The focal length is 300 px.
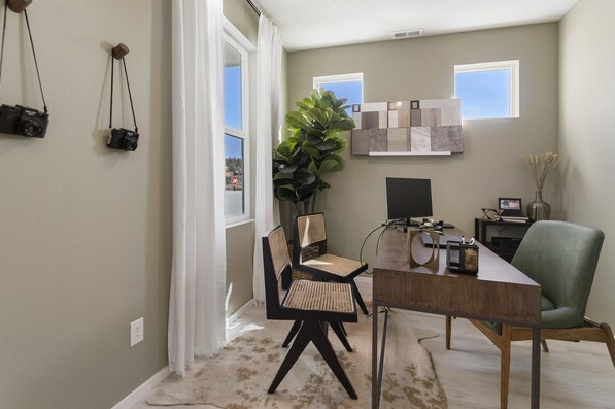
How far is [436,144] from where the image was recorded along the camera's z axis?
320cm

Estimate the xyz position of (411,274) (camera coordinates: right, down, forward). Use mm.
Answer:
(443, 297, 1264)

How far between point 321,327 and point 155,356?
3.16ft

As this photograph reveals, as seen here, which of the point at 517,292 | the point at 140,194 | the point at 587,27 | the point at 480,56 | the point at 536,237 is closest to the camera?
the point at 517,292

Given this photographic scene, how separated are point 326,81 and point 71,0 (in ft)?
9.33

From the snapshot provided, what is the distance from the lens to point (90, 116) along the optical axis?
1294mm

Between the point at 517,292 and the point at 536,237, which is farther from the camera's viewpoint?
the point at 536,237

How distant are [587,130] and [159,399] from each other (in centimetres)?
371

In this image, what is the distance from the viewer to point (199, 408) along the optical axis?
156 centimetres

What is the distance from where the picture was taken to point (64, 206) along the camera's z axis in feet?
3.95

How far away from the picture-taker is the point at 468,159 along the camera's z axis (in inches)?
126

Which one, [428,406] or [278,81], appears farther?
[278,81]

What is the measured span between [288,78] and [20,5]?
2.98 m

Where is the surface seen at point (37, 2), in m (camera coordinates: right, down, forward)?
(-0.99, -0.74, 1.08)

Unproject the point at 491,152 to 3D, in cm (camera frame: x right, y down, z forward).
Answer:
(196, -55, 313)

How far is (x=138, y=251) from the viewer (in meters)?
1.56

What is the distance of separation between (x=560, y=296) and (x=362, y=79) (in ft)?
9.37

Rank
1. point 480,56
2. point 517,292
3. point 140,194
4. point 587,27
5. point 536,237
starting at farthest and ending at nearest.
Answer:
point 480,56
point 587,27
point 536,237
point 140,194
point 517,292

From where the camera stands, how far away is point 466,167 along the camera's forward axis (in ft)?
10.5

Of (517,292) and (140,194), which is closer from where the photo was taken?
(517,292)

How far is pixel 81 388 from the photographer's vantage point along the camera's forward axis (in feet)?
4.25

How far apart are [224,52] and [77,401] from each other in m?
2.59

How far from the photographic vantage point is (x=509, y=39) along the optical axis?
3.05 meters
